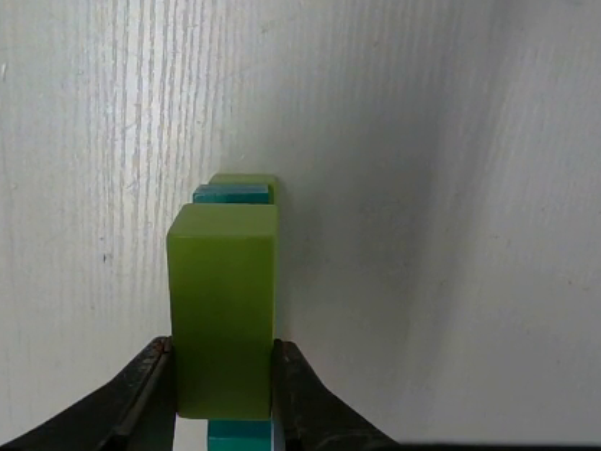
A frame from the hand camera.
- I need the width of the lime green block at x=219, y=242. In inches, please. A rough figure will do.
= 1
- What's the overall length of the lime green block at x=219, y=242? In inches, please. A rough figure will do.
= 2
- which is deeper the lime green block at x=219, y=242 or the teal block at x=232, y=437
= teal block
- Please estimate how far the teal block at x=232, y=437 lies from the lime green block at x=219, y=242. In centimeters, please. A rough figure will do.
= 11
